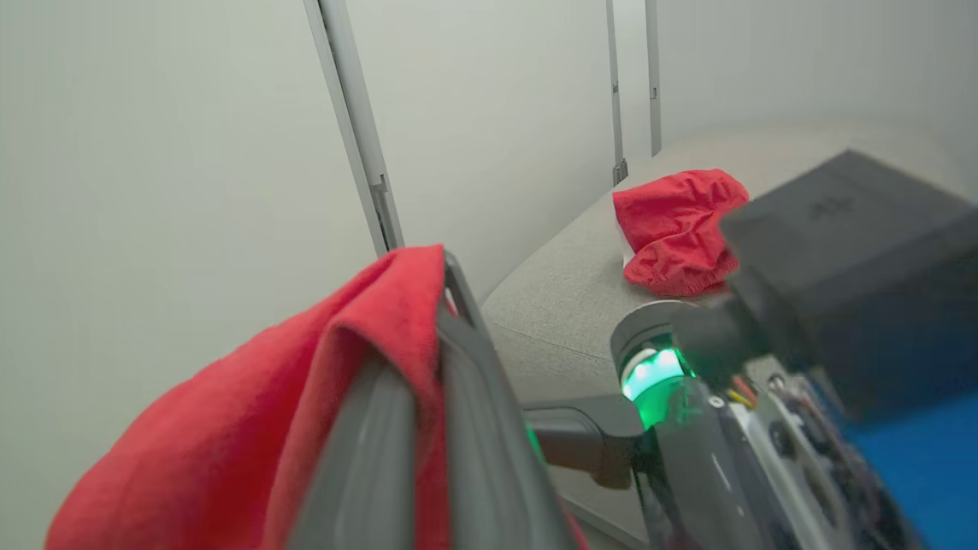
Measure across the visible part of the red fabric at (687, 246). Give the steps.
Real size ≈ 14.0 cm
Edge pixels: (677, 173), (695, 294)
Size in pixels = √((695 − 677)² + (294 − 173)²) = 122 px
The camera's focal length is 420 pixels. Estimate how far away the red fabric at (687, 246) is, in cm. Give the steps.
Depth = focal length × real size ÷ size in pixels = 420 × 14.0 ÷ 122 = 48.2 cm
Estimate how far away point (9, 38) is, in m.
0.393
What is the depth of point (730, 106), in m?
1.265
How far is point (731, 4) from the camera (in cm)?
115.4
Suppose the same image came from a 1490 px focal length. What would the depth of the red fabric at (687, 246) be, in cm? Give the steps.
Depth = focal length × real size ÷ size in pixels = 1490 × 14.0 ÷ 122 = 171.0 cm
